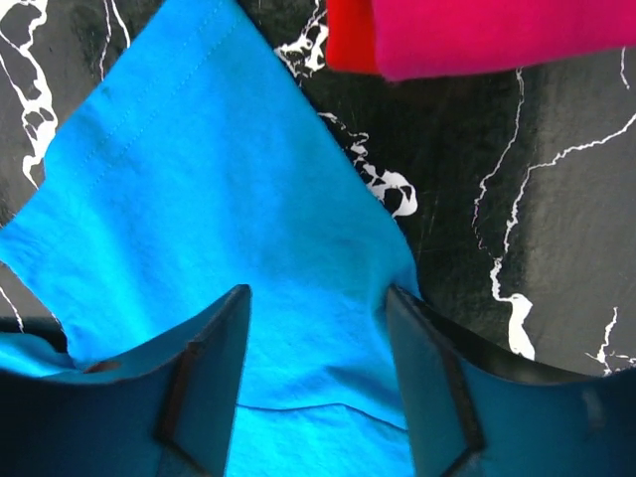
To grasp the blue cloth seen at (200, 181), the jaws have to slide left.
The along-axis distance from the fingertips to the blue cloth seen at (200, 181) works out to 3 cm.
